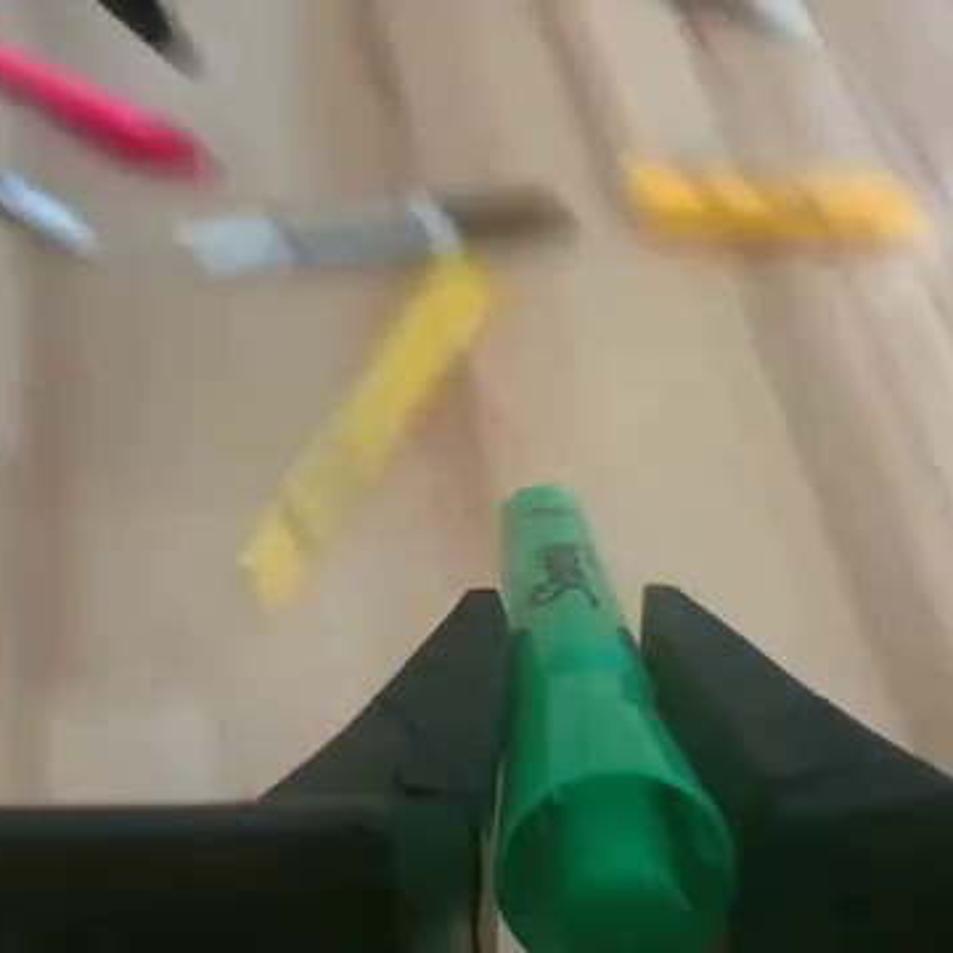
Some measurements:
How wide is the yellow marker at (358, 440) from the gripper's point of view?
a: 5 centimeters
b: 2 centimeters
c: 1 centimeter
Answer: b
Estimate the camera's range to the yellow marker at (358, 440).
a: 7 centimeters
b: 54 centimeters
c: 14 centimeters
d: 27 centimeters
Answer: d
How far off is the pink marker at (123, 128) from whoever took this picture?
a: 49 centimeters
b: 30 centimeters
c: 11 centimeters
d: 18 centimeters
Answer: b
